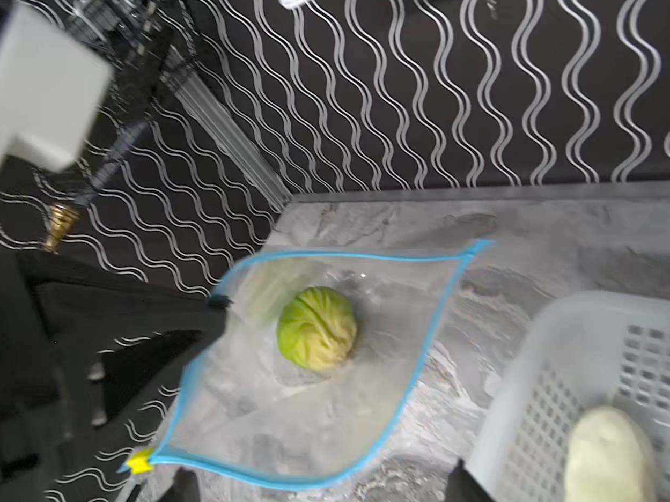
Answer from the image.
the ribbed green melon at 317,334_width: 0.093 metres
